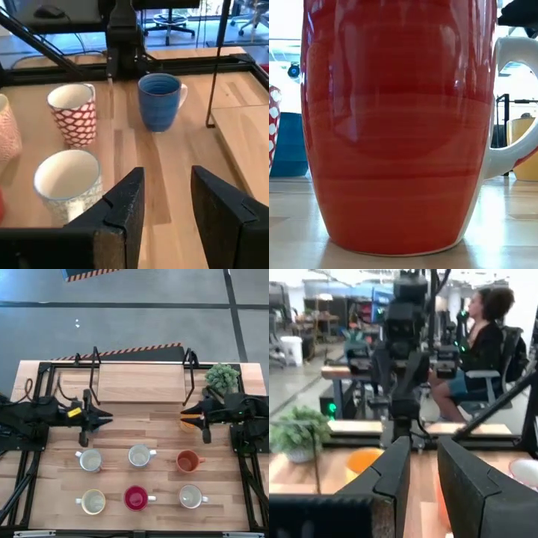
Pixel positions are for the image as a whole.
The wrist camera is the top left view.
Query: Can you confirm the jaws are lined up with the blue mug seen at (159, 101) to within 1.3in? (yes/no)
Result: No
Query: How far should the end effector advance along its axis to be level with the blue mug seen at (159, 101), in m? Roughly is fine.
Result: Close to 0.35m.
